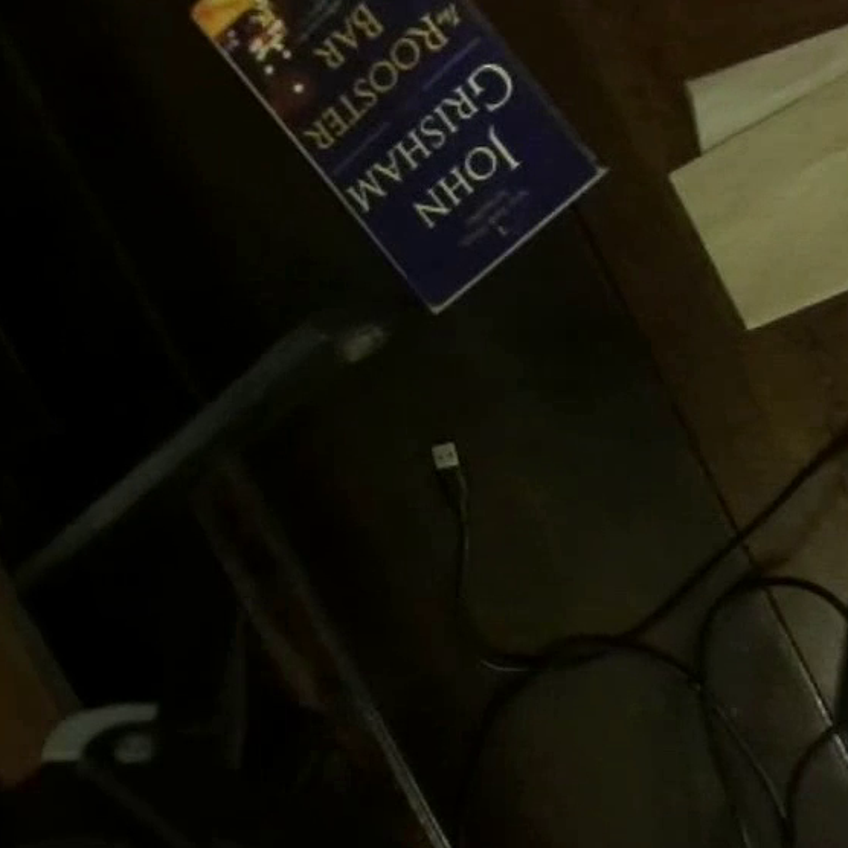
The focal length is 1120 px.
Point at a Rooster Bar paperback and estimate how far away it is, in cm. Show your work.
Location: (343, 25)
Edges: (310, 157), (482, 16)
Apparent size = √((482 − 310)² + (157 − 16)²) = 222 px
True size ≈ 10.3 cm
Distance = focal length × true size ÷ apparent size = 1120 × 10.3 ÷ 222 = 52.0 cm
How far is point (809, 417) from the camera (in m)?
0.561
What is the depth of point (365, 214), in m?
0.557
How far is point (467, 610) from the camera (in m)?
0.617
